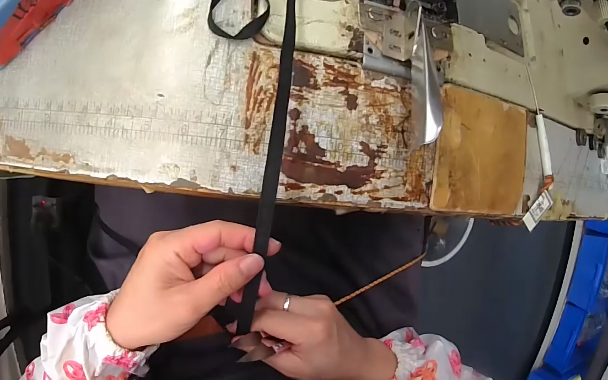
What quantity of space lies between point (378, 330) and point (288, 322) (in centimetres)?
20.6

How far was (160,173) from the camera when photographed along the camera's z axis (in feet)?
0.68

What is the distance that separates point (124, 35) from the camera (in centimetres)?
18.8

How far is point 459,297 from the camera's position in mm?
1559

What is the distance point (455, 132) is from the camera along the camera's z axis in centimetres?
25.8

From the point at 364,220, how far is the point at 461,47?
25.3cm

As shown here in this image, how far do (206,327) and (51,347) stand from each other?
0.15 metres

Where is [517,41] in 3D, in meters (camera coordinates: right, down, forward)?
(0.238, -0.148, 0.285)

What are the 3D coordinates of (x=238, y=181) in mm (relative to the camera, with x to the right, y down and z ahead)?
(-43, -5, 220)

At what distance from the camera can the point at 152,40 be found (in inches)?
7.64

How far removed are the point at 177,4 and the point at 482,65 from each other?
0.859ft

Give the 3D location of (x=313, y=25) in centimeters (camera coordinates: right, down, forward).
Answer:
(1.0, -11.5, 22.1)

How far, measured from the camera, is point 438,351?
26.9 centimetres

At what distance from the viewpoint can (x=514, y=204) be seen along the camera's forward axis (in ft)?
0.96

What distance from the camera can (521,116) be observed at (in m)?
0.28

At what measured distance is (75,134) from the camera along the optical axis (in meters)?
0.19

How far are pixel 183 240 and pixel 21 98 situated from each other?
15.8cm

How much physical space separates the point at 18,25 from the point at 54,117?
73 millimetres
